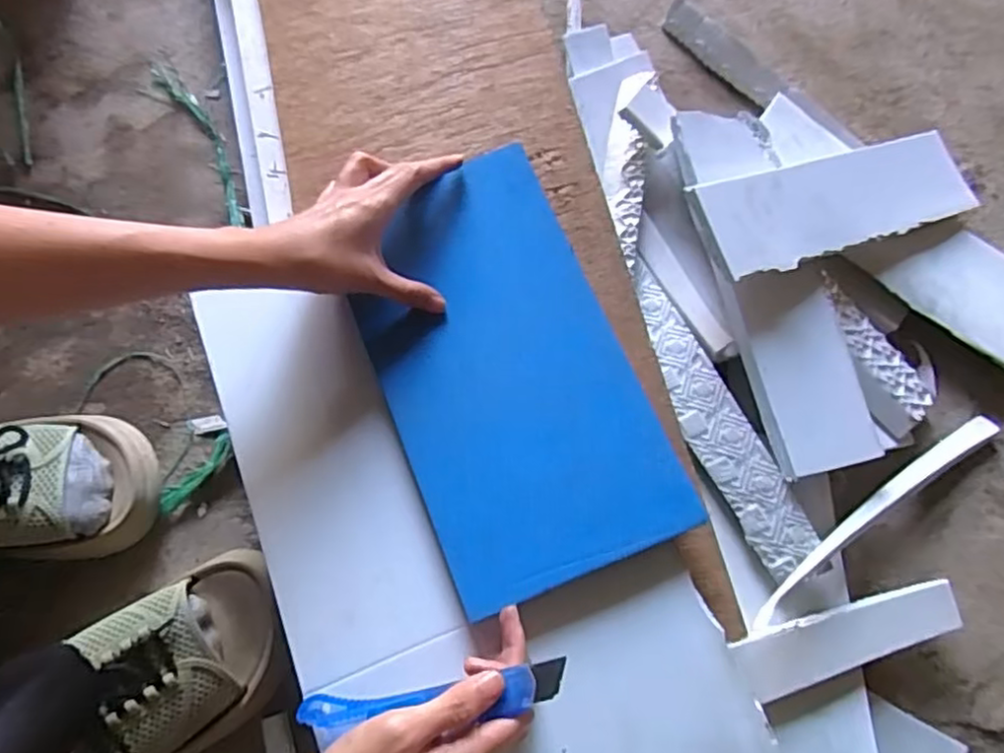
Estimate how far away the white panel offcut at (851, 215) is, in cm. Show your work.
Endpoints: (709, 234), (961, 175)
Real size ≈ 20.0 cm
Apparent size = sqrt((961 - 709)^2 + (234 - 175)^2) = 259 px
Focal length ≈ 670 px
Depth = focal length * real size / apparent size = 670 * 20.0 / 259 = 51.7 cm
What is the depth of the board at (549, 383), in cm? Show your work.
Endpoints: (423, 187), (589, 573)
Real size ≈ 26.9 cm
Apparent size = sqrt((589 - 423)^2 + (573 - 187)^2) = 420 px
Depth = focal length * real size / apparent size = 670 * 26.9 / 420 = 42.9 cm
